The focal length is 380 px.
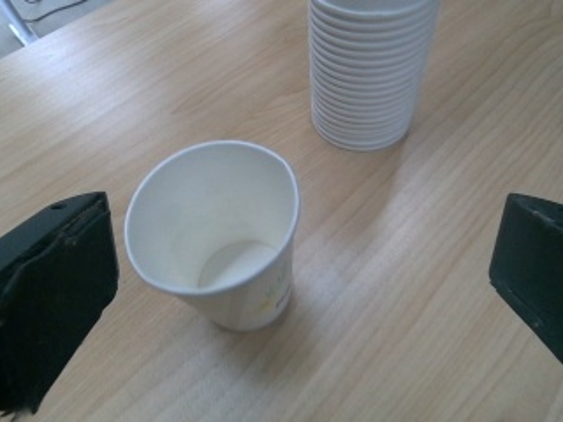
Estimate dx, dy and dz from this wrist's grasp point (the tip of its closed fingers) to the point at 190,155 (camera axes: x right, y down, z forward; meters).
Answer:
(-0.051, -0.027, 0.063)

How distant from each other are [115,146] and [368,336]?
0.229 metres

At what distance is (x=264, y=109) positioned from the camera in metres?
0.300

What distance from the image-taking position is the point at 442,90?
0.293 meters

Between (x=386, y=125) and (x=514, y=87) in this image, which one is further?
(x=514, y=87)

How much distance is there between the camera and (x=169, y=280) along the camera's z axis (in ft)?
0.574

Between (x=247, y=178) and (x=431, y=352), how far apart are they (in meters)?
0.126

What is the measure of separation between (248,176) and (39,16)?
192.6 cm

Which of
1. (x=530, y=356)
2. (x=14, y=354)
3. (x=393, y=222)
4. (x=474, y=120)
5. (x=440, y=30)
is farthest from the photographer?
(x=440, y=30)

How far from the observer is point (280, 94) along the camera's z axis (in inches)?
12.15

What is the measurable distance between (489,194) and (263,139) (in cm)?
15.6

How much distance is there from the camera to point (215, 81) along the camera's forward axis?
325 mm

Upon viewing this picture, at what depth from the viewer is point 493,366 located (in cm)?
18.4

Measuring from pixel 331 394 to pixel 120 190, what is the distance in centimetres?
19.1

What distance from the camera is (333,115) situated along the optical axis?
0.826ft

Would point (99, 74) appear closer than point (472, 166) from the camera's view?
No

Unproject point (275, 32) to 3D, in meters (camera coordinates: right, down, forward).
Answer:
(-0.006, -0.168, 0.358)

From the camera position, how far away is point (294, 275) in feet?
0.723

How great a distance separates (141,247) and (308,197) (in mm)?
122

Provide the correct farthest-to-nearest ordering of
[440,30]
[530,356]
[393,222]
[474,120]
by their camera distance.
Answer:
[440,30]
[474,120]
[393,222]
[530,356]

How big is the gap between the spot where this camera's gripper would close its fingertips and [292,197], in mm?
48

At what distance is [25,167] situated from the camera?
0.289 meters

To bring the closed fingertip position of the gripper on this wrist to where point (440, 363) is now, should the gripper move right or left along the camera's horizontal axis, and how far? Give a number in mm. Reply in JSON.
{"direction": "right", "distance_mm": 69}

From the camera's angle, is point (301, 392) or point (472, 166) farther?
point (472, 166)

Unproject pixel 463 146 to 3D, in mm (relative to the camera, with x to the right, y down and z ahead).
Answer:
(125, -44, 261)

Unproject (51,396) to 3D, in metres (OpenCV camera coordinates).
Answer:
(-0.119, 0.096, 0.196)

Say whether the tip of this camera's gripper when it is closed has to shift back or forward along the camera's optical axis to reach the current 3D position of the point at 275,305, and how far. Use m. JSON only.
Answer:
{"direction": "forward", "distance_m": 0.075}
